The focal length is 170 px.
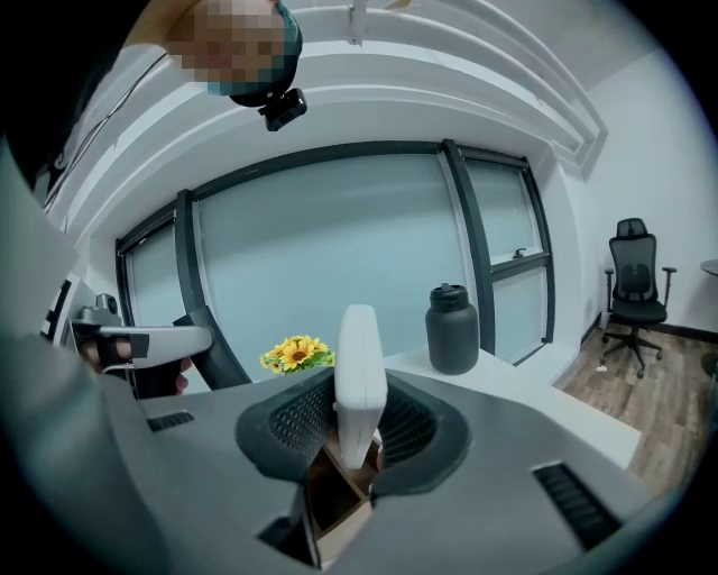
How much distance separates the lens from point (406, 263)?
2.956 feet

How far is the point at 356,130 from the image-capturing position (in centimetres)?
69.0

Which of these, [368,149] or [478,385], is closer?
[478,385]

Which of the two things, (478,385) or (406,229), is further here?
(406,229)

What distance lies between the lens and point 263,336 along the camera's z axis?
852 mm

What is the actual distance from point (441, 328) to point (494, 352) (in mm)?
930

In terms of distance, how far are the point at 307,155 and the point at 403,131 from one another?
21.25 inches

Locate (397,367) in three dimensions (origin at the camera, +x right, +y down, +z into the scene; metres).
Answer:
(0.122, 0.245, 0.461)

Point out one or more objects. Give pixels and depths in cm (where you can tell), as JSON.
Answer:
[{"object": "brown box", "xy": [334, 504]}, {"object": "remote control", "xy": [361, 371], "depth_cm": 7.3}]

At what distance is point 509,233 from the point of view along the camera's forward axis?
0.95 metres

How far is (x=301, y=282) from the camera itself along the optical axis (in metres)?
0.86

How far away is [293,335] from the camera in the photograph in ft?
2.84

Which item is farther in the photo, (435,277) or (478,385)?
(435,277)

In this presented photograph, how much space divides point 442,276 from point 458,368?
0.67 m

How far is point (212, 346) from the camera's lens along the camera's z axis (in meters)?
0.13

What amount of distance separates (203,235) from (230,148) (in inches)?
20.53

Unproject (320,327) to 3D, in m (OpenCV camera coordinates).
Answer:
(-0.190, 0.229, 0.876)

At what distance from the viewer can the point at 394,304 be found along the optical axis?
905mm
